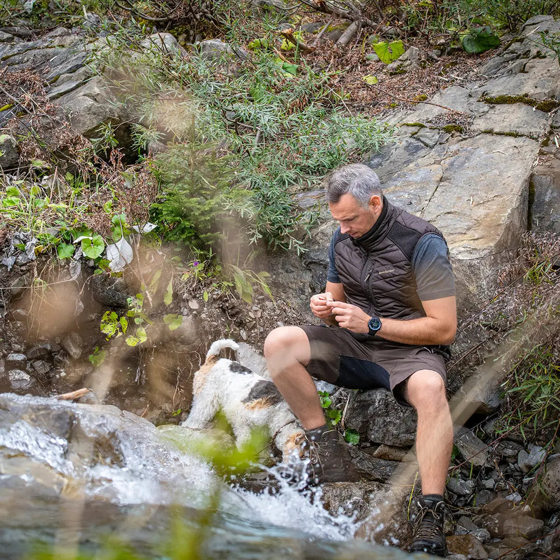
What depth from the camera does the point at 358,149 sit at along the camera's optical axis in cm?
512

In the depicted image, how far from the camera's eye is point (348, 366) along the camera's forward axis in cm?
335

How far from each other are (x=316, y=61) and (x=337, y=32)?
4.07 ft

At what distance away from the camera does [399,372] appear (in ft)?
9.95

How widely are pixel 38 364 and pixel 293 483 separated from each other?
235 centimetres

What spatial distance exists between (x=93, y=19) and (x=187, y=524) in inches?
266

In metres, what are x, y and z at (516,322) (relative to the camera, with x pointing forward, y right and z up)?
(3.35, 1.58, -0.29)

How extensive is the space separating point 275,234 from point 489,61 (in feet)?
11.7

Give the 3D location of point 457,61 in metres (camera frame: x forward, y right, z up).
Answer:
(6.16, 2.19, 2.69)

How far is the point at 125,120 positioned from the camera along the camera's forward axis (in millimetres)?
5379

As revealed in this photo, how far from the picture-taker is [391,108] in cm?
567

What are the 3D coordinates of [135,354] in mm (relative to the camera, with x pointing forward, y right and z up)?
(4227, -1220, -629)

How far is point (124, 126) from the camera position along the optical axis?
5.39 metres

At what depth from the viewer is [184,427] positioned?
374 cm

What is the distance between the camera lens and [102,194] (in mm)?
4758

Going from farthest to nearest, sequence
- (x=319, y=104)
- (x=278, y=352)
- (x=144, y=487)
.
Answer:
1. (x=319, y=104)
2. (x=278, y=352)
3. (x=144, y=487)

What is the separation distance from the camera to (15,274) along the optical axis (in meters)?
4.16

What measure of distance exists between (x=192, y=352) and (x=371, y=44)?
495cm

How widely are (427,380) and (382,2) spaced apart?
596cm

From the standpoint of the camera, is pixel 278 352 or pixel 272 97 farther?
pixel 272 97

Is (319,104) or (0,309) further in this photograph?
(319,104)

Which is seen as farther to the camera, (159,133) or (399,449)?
(159,133)

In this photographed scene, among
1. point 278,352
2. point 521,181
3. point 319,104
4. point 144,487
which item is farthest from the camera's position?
point 319,104
